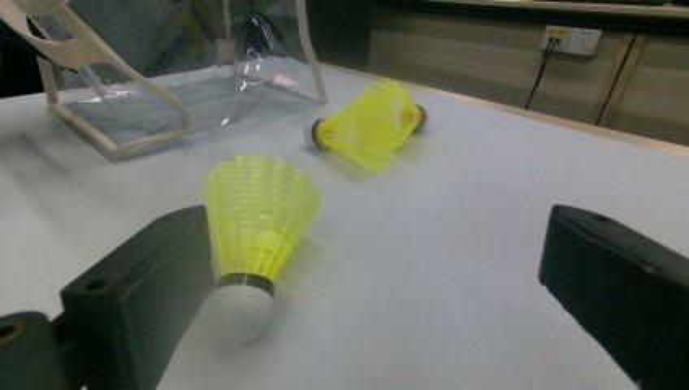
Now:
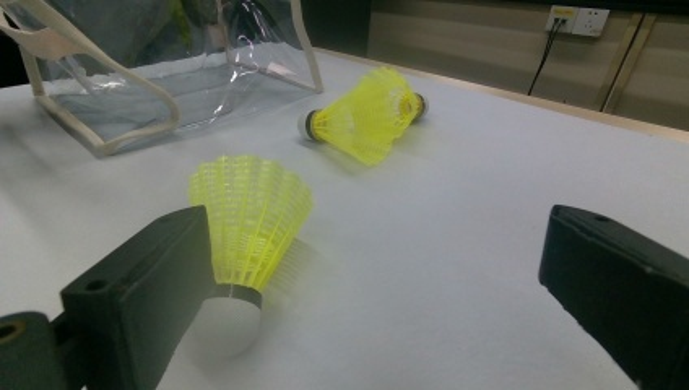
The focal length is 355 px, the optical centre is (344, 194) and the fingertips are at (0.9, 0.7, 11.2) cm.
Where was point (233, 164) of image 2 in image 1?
[248, 163]
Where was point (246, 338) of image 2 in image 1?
[259, 325]
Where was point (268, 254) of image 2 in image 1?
[281, 247]
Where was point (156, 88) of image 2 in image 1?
[170, 97]
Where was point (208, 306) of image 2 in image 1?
[224, 294]
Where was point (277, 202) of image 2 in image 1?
[289, 199]
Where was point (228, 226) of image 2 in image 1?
[243, 220]
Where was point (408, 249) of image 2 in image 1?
[411, 248]
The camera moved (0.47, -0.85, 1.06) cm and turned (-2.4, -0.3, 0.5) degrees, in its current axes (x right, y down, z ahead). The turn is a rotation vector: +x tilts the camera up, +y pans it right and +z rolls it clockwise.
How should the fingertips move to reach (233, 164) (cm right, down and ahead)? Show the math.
Match in image 1: (248, 163)
Lens distortion: small
Without the rotation = (248, 163) rotated by (2.4, 0.3, -0.5) degrees = (249, 149)
Parallax in x = 249 − 233 = 16 px
Pixels from centre = 249 − 344 = -95 px
Depth = (focal length × move right − pixels from centre × move ahead) / parallax = (355 × 0.47 − (-95) × 1.06) / 16 = (166.85 − (-100.7)) / 16 = 267.55 / 16 = 16.7 cm
Right of the camera = (x − centre x) × depth / focal length = (233 − 344) × 16.7 / 355 = -5.2 cm
Down from the camera = (y − centre y) × depth / focal length = (164 − 194) × 16.7 / 355 = -1.4 cm
From the fingertips = (right, down, depth) − fingertips = (-5.2, -1.4, 16.7) − (0.9, 0.7, 11.2) = (-6.1, -2.1, 5.5) cm
Would the fingertips close on that exact spot? no
